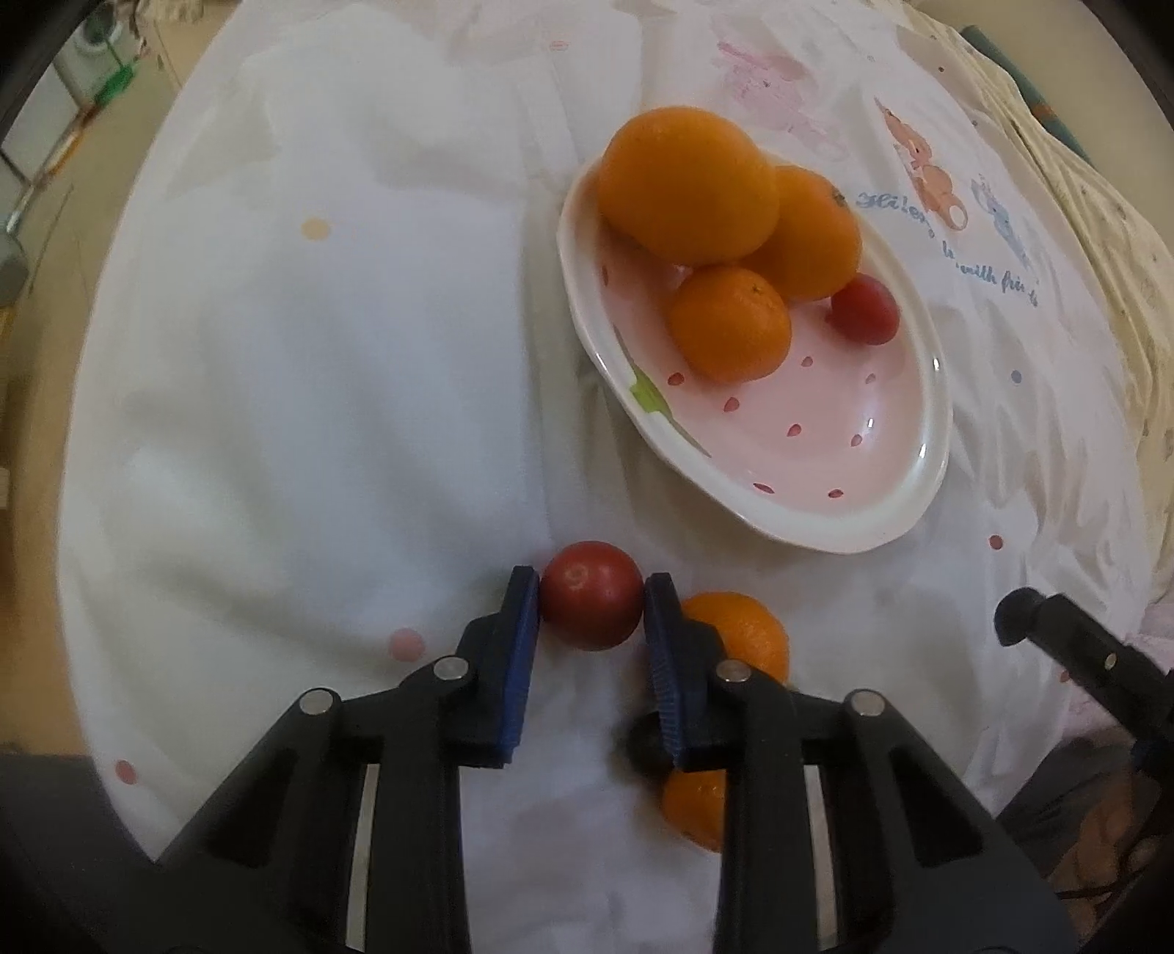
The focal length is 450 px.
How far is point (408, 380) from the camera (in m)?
0.12
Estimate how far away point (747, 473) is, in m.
0.15
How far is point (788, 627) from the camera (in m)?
0.15
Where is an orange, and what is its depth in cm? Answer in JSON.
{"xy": [687, 183], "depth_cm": 11.2}
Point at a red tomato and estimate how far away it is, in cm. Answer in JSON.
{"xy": [593, 588], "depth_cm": 11.1}
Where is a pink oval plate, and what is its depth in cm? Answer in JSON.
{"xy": [829, 455], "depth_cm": 17.0}
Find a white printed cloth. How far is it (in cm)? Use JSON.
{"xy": [340, 405], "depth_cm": 10.8}
